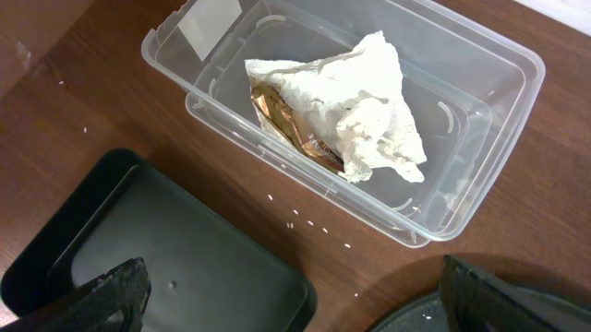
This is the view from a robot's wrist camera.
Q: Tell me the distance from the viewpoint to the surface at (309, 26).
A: about 390 mm
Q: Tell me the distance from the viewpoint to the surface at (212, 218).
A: about 337 mm
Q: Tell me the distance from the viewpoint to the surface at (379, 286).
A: about 314 mm
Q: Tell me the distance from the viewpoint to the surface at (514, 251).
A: about 316 mm
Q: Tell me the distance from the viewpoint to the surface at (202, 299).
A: about 318 mm
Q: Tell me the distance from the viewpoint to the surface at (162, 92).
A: about 380 mm
